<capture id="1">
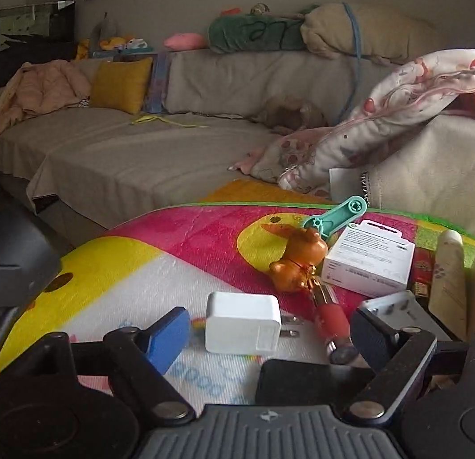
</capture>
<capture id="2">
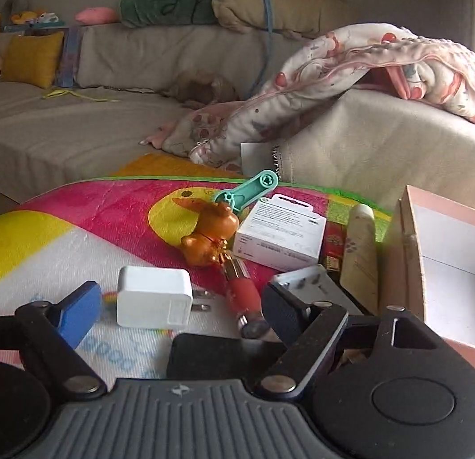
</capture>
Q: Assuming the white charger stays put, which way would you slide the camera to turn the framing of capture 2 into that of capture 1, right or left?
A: left
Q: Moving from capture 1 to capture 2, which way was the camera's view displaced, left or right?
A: right
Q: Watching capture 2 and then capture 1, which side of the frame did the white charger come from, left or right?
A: left
